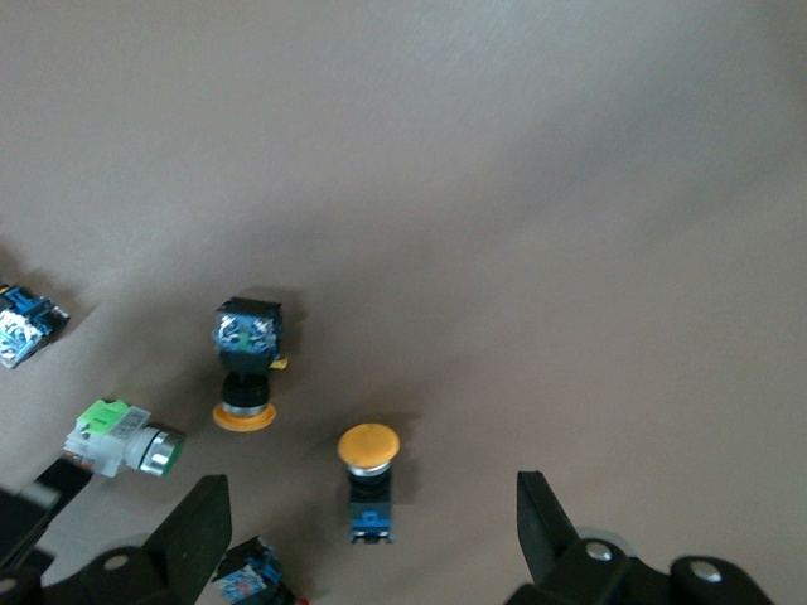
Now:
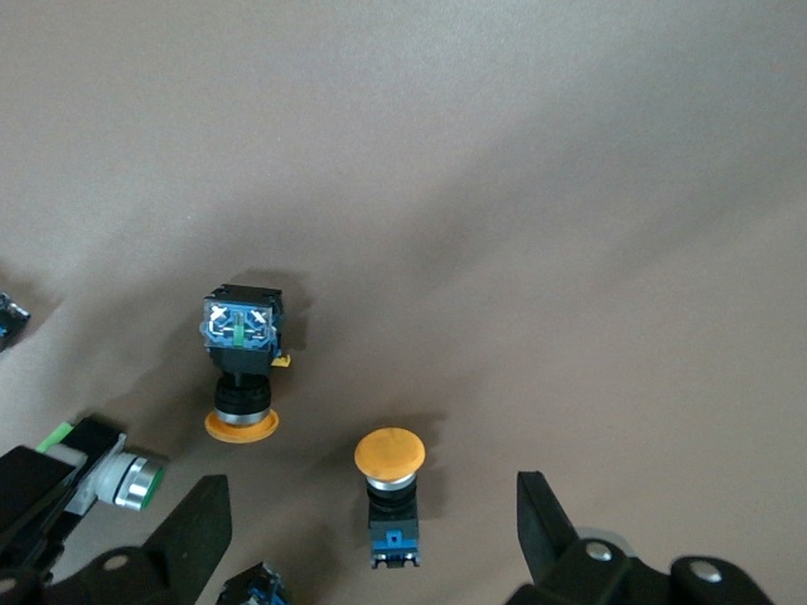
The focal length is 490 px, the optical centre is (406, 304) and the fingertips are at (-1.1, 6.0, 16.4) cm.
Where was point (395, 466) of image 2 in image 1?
[372, 455]
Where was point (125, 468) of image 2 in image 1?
[149, 439]
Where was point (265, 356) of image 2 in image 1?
[265, 359]
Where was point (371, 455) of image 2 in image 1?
[352, 446]
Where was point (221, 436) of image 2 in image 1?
[226, 425]
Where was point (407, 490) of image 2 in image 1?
[383, 477]
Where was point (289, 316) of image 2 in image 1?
[287, 326]
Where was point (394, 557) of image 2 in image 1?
[370, 534]
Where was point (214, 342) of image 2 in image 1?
[223, 346]
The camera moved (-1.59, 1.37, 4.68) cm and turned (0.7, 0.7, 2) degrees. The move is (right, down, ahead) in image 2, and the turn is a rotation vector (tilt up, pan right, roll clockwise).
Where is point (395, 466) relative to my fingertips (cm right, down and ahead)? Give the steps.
Same point in image 1: (372, 455)
Lens distortion: small
With the camera's turn undone = (372, 455) rotated by (-0.7, -0.7, -2) degrees = (371, 463)
Parallax in x = 371 - 395 = -24 px
Pixels from centre = 371 - 406 = -35 px
Depth = (focal length * move right - pixels from centre * move ahead) / parallax = (490 * (-1.59) - (-35) * 4.68) / (-24) = (-779.1 - (-163.8)) / (-24) = -615.3 / (-24) = 25.6 cm
Right of the camera = (x - centre x) * depth / focal length = (395 - 406) * 25.6 / 490 = -0.6 cm
Down from the camera = (y - centre y) * depth / focal length = (466 - 304) * 25.6 / 490 = 8.5 cm
From the fingertips = (right, down, depth) - fingertips = (-0.6, 8.5, 25.6) - (-1.1, 6.0, 16.4) = (0.5, 2.5, 9.2) cm
Between the fingers? no
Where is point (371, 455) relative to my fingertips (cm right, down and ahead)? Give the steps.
Same point in image 1: (352, 446)
Lens distortion: small
With the camera's turn undone = (352, 446) rotated by (-0.7, -0.7, -2) degrees = (351, 455)
Parallax in x = 351 - 371 = -20 px
Pixels from centre = 351 - 406 = -55 px
Depth = (focal length * move right - pixels from centre * move ahead) / parallax = (490 * (-1.59) - (-55) * 4.68) / (-20) = (-779.1 - (-257.4)) / (-20) = -521.7 / (-20) = 26.1 cm
Right of the camera = (x - centre x) * depth / focal length = (371 - 406) * 26.1 / 490 = -1.9 cm
Down from the camera = (y - centre y) * depth / focal length = (455 - 304) * 26.1 / 490 = 8.0 cm
From the fingertips = (right, down, depth) - fingertips = (-1.9, 8.0, 26.1) - (-1.1, 6.0, 16.4) = (-0.8, 2.0, 9.7) cm
Between the fingers? no
